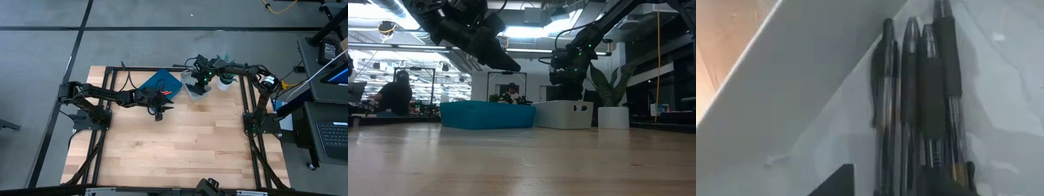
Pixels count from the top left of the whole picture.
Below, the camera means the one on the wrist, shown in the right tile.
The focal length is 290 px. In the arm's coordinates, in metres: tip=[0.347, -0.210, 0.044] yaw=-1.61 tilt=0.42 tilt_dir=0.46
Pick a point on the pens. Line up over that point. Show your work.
Pens: at (910, 138)
Where the gripper would land: (892, 173)
Gap right in the image ≈ 0.009 m
Gap up in the image ≈ 0.018 m
Image right, in the arm's axes = (cos(yaw), sin(yaw)) = (cos(-1.61), sin(-1.61)) = (-0.039, -0.999)
Image up, in the arm's axes = (-sin(yaw), cos(yaw)) = (0.999, -0.039)
Move = gap right × image right + gap up × image up = 0.009 × (-0.039, -0.999) + 0.018 × (0.999, -0.039) = (0.018, -0.010) m
Target = tip + move = (0.347, -0.210) + (0.018, -0.010) = (0.365, -0.220) m
Distance to move = √(0.018² + (-0.010)²) = 0.021 m
Lined up before moving (within 0.02 m)? 0.021 ≥ 0.02, so no
